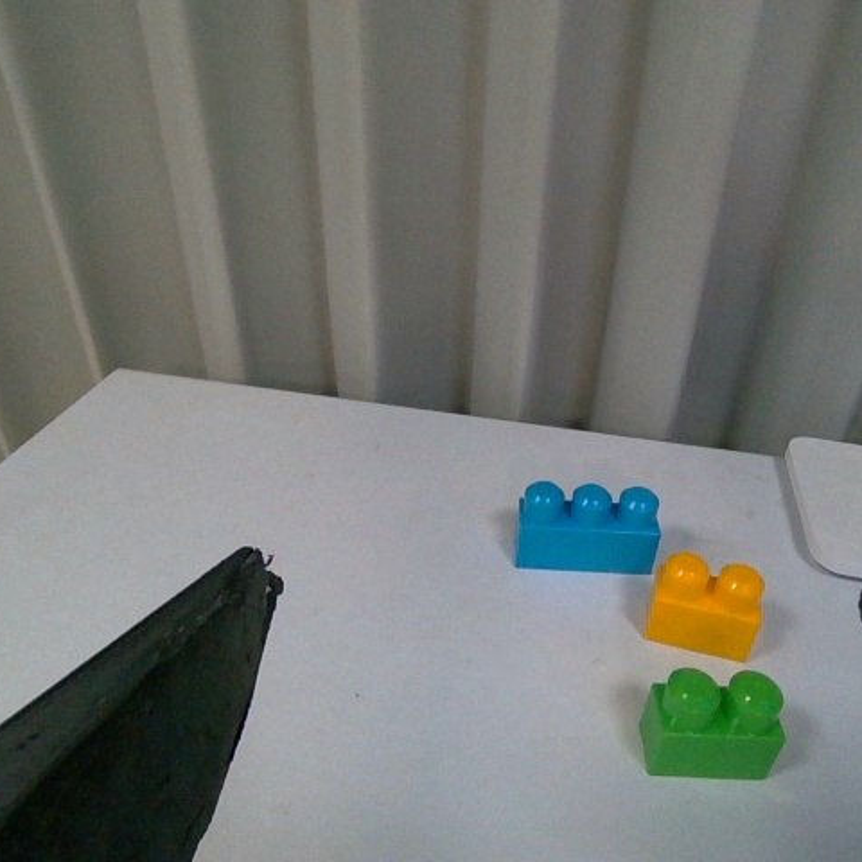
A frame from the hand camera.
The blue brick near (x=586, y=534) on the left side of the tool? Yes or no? No
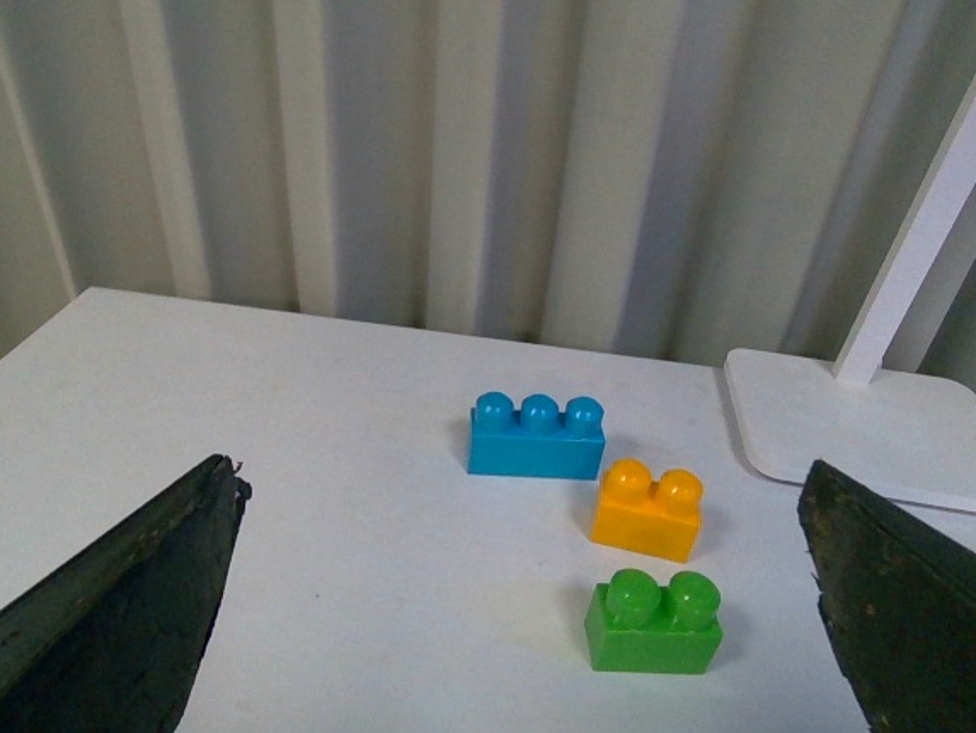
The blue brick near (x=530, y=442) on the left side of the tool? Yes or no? No
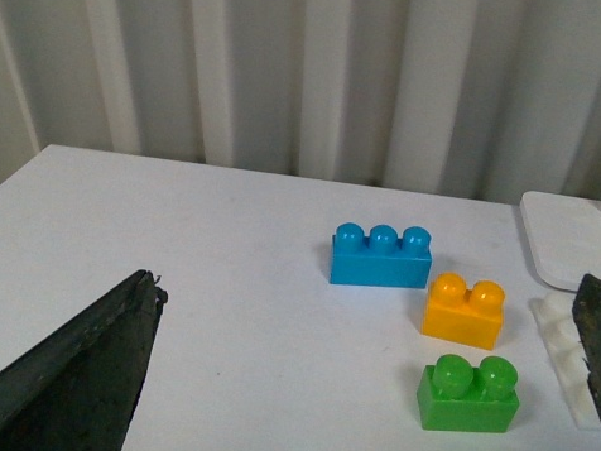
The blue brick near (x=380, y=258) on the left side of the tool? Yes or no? No
